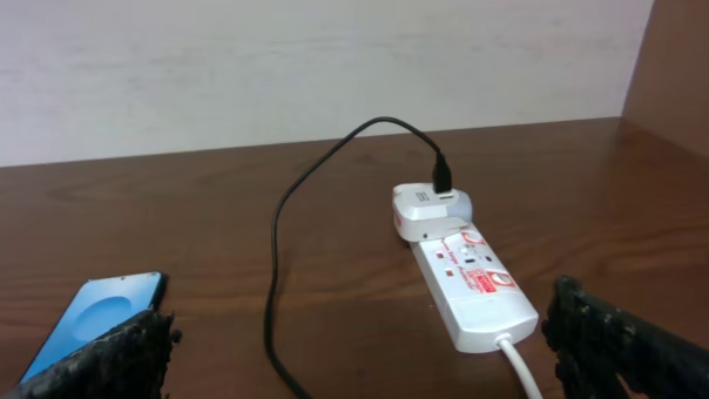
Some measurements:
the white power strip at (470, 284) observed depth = 30.3cm.
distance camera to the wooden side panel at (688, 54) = 54.5cm.
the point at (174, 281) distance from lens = 34.0cm.
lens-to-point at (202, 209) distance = 44.0cm.
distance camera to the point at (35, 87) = 52.2cm.
